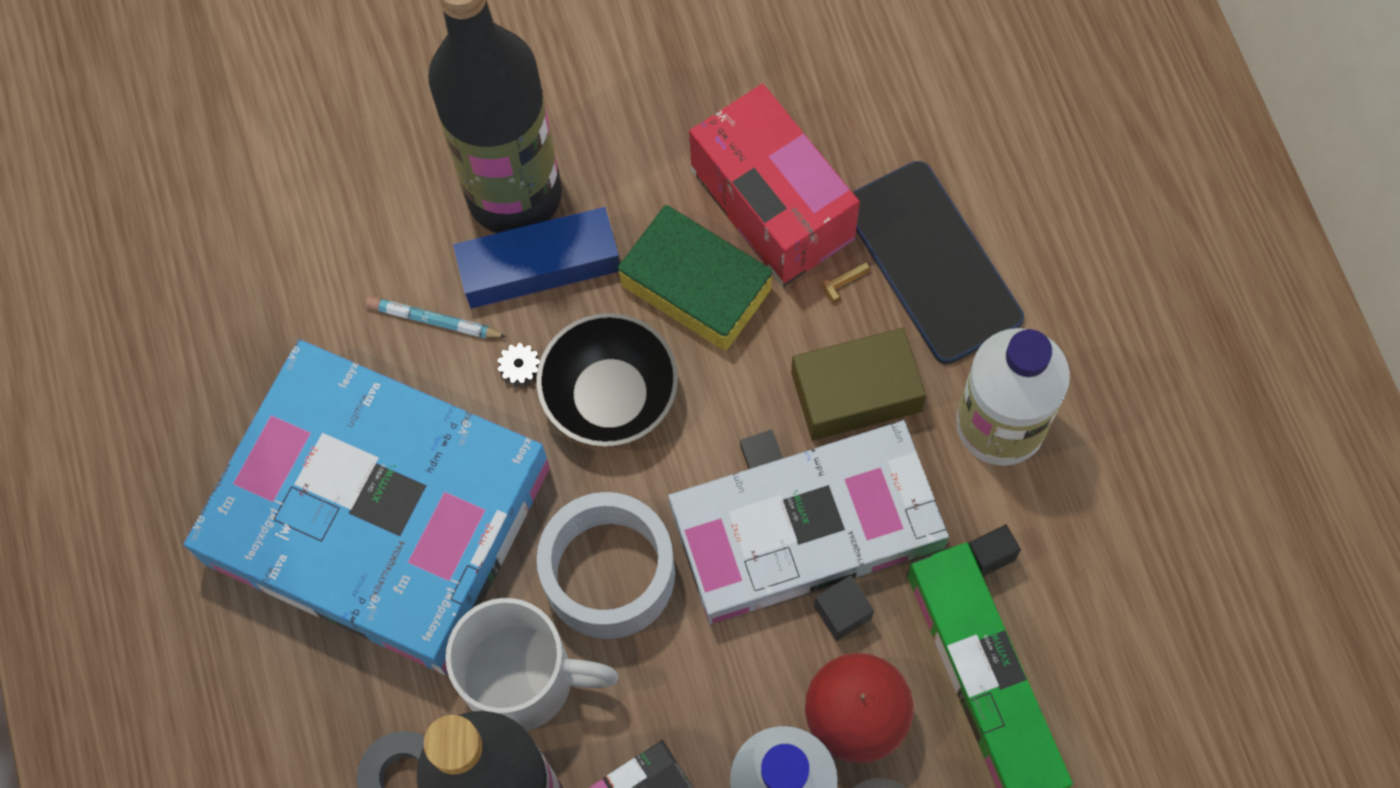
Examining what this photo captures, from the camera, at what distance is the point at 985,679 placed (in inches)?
51.46

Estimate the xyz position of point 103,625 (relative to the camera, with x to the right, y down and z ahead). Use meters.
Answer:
(-0.434, 0.168, 1.373)

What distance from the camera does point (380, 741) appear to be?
1321 millimetres

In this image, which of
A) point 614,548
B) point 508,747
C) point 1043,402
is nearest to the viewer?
point 508,747

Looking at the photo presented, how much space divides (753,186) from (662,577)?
30.0 centimetres

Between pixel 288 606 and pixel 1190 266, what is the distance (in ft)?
2.38

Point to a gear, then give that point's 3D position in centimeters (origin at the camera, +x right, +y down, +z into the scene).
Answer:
(517, 359), at (-13.8, -2.6, 142.5)

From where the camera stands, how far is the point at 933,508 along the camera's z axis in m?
1.35

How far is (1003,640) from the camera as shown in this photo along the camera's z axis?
131.6 cm

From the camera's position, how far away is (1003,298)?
4.706ft

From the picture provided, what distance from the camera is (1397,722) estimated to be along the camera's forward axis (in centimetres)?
132.9

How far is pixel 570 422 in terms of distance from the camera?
1.40 m

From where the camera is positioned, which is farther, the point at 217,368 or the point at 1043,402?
the point at 217,368

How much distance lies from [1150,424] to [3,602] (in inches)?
33.66

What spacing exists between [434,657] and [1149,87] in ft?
2.35

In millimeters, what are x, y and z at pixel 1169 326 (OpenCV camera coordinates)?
(356, -51, 1433)

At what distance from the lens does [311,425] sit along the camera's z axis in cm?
136.0

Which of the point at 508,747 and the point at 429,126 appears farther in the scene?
the point at 429,126
